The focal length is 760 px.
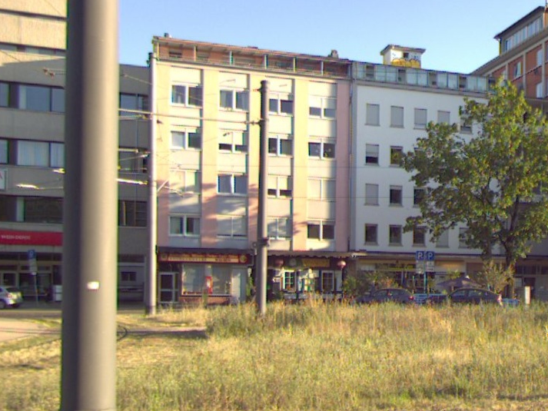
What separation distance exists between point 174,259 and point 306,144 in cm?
1452

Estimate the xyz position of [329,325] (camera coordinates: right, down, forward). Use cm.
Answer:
(150, 307, 2011)

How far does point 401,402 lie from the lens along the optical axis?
8752 millimetres

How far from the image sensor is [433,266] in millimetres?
58294

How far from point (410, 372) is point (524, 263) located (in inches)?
2234

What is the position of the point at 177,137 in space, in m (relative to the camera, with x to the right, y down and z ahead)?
(-6.43, -4.43, 55.84)

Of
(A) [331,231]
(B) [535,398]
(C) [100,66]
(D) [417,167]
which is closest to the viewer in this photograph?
(C) [100,66]

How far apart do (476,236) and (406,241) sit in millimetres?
10707

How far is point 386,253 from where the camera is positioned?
5733cm

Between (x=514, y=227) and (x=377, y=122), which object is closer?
(x=514, y=227)

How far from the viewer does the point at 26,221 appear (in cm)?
5878

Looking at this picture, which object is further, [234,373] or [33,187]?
[33,187]

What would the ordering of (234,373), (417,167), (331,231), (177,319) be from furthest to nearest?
1. (331,231)
2. (417,167)
3. (177,319)
4. (234,373)

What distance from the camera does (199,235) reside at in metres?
55.3

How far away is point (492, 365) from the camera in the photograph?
39.7 ft

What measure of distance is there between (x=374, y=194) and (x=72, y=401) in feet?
172

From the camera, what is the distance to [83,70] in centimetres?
678

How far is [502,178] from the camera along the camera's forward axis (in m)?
48.7

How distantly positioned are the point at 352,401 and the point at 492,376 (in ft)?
9.11

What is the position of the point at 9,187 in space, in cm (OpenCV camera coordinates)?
(-1832, -103, 5873)

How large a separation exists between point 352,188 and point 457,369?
46.9 m

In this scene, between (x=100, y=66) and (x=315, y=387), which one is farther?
(x=315, y=387)

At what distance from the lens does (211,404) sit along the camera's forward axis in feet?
27.6
